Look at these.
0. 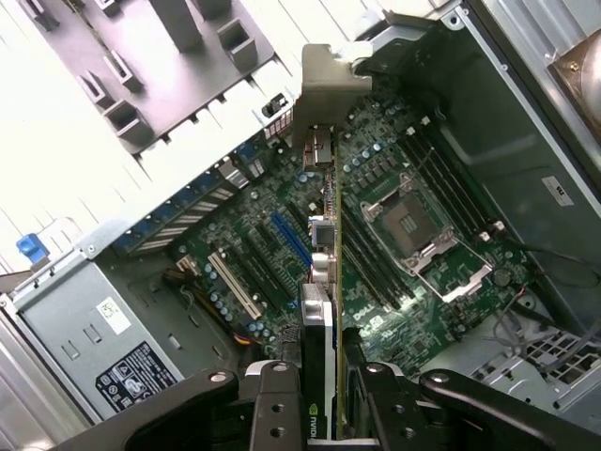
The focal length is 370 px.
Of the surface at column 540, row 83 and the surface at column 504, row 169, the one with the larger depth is the surface at column 504, row 169.
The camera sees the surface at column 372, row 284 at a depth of 418 millimeters.
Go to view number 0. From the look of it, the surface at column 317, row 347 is 134 millimeters from the camera.
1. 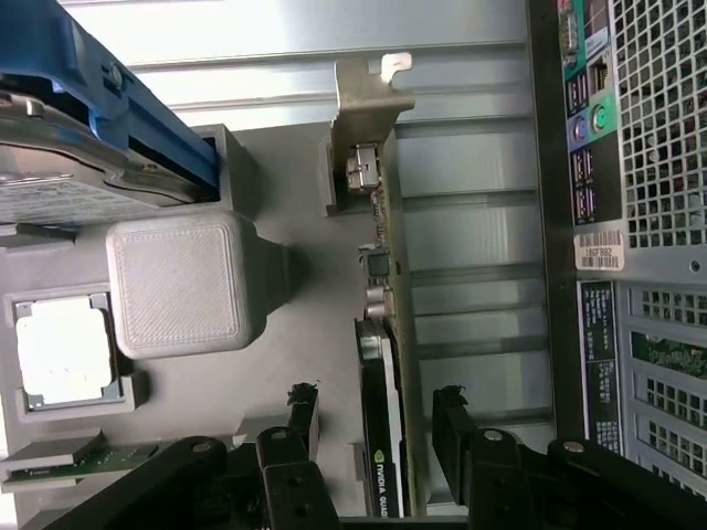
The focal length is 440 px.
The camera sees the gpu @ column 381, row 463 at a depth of 153 millimeters.
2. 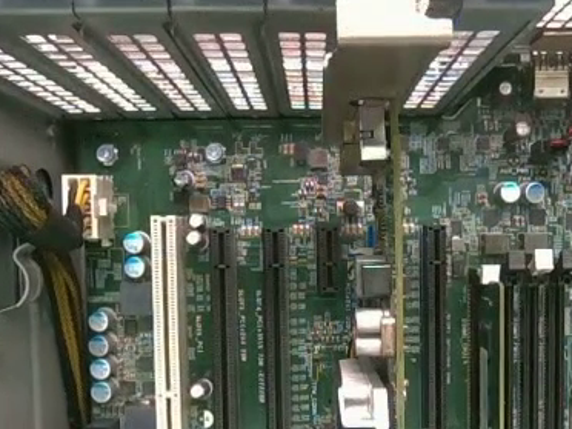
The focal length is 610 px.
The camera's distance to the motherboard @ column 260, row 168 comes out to 238 millimeters.
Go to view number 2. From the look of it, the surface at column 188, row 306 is 235 millimeters from the camera.
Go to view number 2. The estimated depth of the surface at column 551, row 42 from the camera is 207 millimeters.
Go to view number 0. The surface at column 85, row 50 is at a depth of 417 millimeters.
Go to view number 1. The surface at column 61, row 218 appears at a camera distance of 187 millimeters.
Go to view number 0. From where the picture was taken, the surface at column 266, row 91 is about 429 millimeters away.
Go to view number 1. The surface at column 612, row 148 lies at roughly 182 millimeters from the camera.
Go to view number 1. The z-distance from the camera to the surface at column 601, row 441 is 219 millimeters.
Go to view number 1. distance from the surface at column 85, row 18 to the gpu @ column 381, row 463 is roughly 263 millimeters
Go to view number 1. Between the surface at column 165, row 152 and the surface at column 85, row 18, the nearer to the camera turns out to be the surface at column 165, row 152.
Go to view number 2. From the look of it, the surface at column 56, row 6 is 135 millimeters from the camera.
